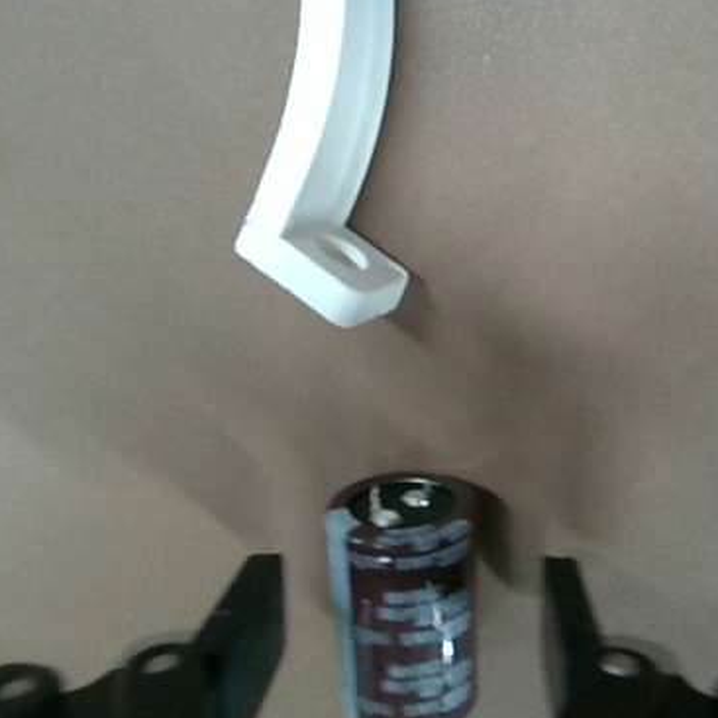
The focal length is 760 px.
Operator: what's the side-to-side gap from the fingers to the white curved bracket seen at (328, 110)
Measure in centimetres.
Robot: 1.1 cm to the left
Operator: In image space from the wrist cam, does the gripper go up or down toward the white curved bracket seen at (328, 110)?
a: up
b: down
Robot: a
